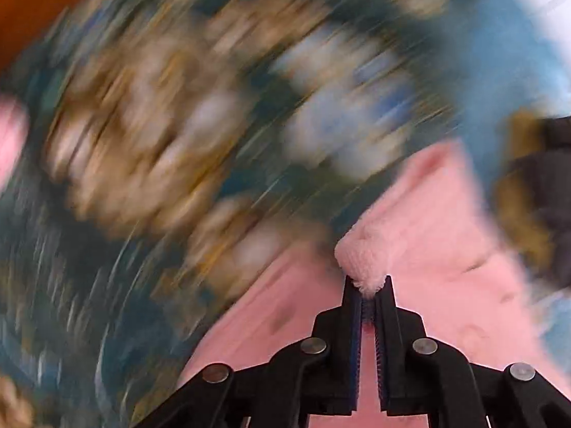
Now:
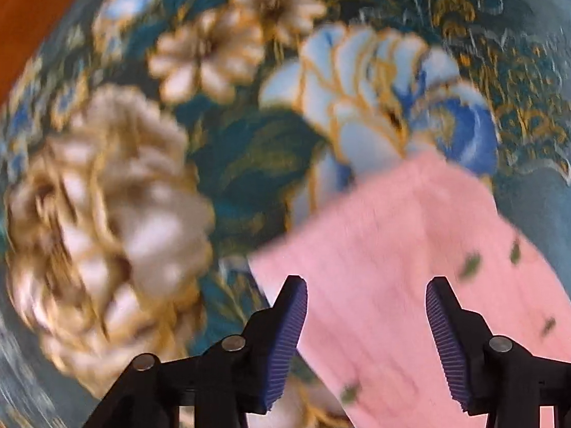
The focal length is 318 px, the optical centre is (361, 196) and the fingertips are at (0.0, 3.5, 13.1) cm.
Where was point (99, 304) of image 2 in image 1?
[147, 158]
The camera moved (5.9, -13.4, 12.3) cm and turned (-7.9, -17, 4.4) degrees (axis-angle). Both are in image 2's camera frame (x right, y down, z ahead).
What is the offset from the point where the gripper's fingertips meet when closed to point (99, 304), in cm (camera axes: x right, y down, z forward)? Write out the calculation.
Same point in image 1: (147, 158)
Lens distortion: too large to triangulate
Depth ≈ 15.3 cm
Right of the camera ≈ -17.9 cm
Down from the camera ≈ 7.4 cm
From the fingertips = (right, down, depth) − fingertips = (-17.9, 7.4, 15.3) − (0.0, 3.5, 13.1) = (-17.9, 3.9, 2.2) cm
Would closing now pinch that exact spot? no
